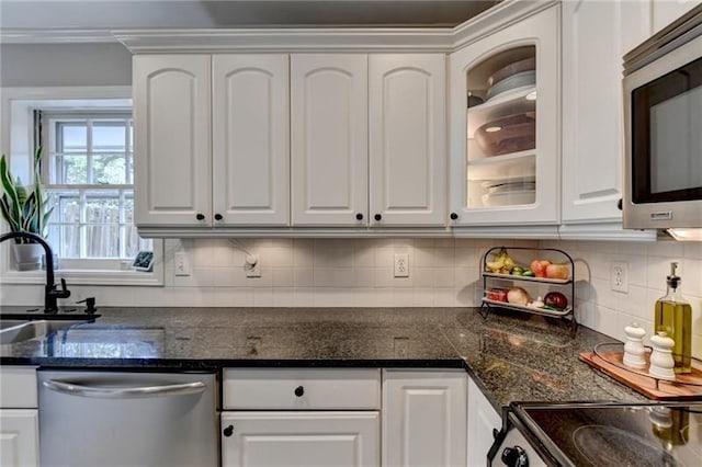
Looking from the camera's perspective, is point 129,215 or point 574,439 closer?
point 574,439

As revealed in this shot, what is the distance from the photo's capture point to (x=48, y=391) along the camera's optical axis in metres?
1.21

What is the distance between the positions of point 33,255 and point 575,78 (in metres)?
2.67

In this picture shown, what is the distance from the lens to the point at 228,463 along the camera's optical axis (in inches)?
47.6

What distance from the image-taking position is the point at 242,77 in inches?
62.1

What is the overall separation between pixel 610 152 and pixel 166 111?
66.9 inches

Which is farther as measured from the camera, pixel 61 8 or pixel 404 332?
pixel 61 8

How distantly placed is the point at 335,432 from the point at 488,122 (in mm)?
1356

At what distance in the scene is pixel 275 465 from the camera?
121 centimetres

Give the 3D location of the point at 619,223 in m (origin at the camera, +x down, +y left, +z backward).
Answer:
(-0.03, -0.77, -1.02)

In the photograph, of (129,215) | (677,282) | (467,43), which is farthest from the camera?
(129,215)

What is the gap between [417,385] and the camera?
1.21 metres

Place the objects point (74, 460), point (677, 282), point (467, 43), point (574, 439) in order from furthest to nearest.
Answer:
point (467, 43)
point (74, 460)
point (677, 282)
point (574, 439)

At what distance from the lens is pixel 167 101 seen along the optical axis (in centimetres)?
158

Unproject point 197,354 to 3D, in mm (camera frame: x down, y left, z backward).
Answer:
(419, 528, -1228)

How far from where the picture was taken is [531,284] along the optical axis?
1811mm

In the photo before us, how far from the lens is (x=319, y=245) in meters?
1.89

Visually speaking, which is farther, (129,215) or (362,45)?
(129,215)

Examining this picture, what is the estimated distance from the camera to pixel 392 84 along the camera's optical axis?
1.57m

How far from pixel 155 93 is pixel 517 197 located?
1.62 metres

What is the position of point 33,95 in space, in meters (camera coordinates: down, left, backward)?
(-0.74, 1.71, -1.91)

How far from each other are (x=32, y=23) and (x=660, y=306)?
301cm

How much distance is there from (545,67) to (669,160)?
68 cm
